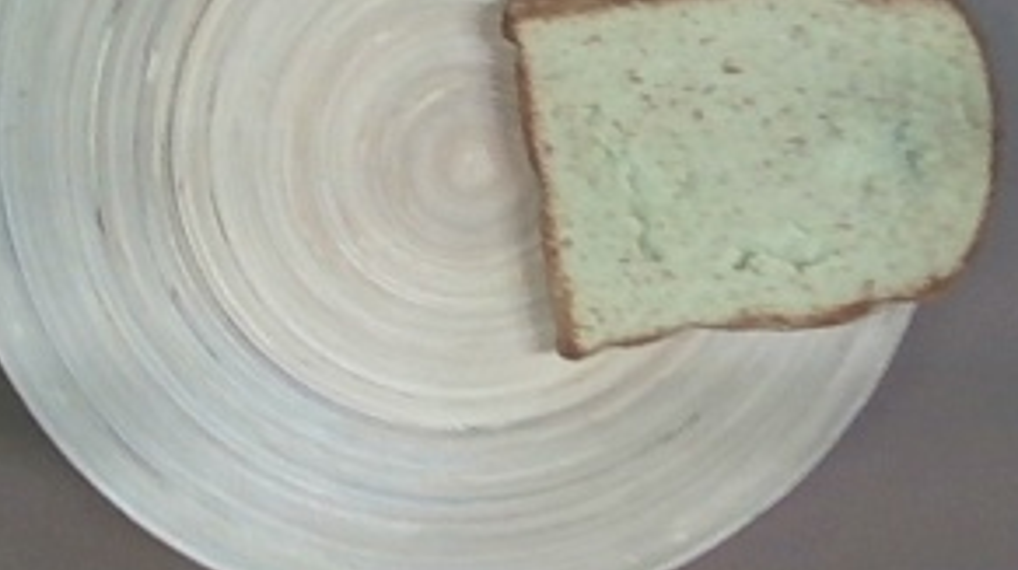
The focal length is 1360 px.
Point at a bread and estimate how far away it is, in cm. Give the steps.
Pixel: (753, 159)
Endpoints: (536, 177), (990, 118)
Size in pixels = √((990 - 536)² + (177 - 118)²) = 458 px
True size ≈ 14.1 cm
Depth = focal length × true size / size in pixels = 1360 × 14.1 / 458 = 41.9 cm
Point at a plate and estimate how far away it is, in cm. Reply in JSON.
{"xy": [243, 159], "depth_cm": 41.9}
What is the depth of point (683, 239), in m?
0.431
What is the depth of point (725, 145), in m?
0.420
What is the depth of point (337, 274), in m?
0.438
